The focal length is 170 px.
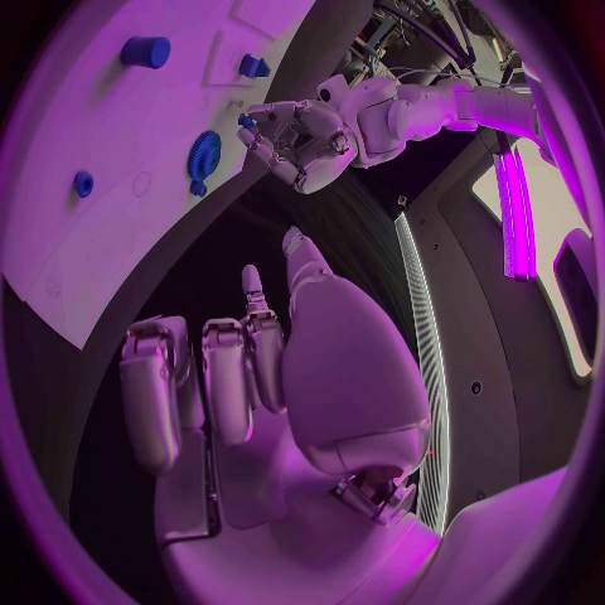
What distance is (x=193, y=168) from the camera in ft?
0.540

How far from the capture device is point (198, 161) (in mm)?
166

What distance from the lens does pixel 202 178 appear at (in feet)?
0.620
